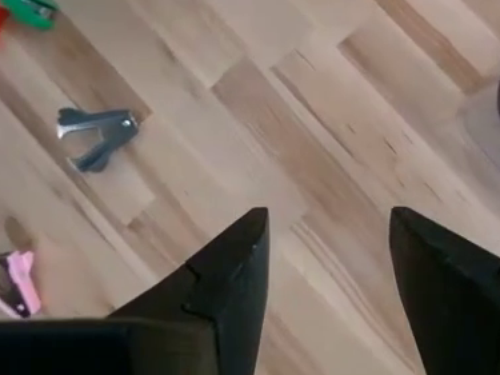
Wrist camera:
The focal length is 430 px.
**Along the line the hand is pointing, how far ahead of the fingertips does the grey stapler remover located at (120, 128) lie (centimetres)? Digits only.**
21.3

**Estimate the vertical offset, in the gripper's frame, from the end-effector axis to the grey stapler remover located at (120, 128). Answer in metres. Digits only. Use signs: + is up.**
-0.043

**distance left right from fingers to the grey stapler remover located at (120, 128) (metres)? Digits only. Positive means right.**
-0.142

